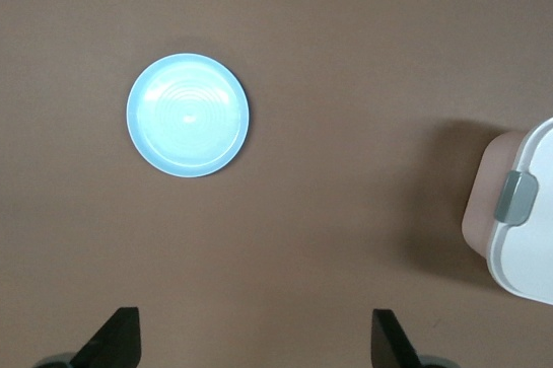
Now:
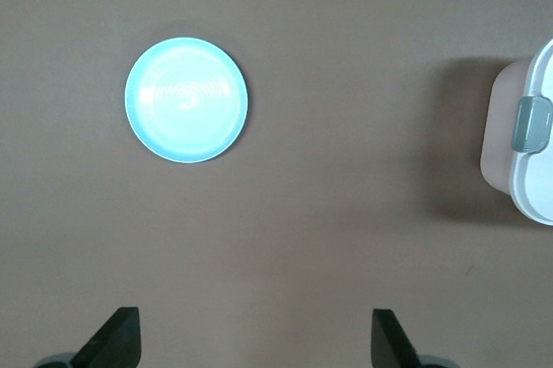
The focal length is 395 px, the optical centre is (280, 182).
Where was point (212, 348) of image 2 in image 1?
[172, 362]
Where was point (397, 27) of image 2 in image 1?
[403, 80]
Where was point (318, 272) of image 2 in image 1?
[289, 303]
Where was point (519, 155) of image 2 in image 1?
[499, 225]
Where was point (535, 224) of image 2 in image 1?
[504, 291]
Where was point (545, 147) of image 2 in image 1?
[525, 221]
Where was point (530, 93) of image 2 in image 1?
[518, 168]
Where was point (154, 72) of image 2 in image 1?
[161, 82]
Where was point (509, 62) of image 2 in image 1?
[503, 131]
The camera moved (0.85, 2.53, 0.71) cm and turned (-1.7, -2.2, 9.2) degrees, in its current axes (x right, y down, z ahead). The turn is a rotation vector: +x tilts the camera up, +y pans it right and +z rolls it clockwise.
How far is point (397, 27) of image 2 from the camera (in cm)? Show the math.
In image 1: (403, 80)
Lens distortion: small
Corrected for the turn = (403, 80) rotated by (1.7, 2.2, -9.2) degrees = (402, 46)
Shift in y = 46 − 27 = 19 px
Pixels from centre = 46 − 182 = -136 px
Depth = (focal length × move down − pixels from centre × move ahead) / shift = (395 × 2.53 − (-136) × 0.71) / 19 = (999.35 − (-96.56)) / 19 = 1095.91 / 19 = 57.7 cm
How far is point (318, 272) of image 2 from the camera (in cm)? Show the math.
In image 1: (289, 303)
Lens distortion: small
Corrected for the turn = (289, 303) rotated by (1.7, 2.2, -9.2) degrees = (322, 286)
Shift in y = 286 − 272 = 14 px
Pixels from centre = 286 − 182 = 104 px
Depth = (focal length × move down − pixels from centre × move ahead) / shift = (395 × 2.53 − 104 × 0.71) / 14 = (999.35 − 73.84) / 14 = 925.51 / 14 = 66.1 cm
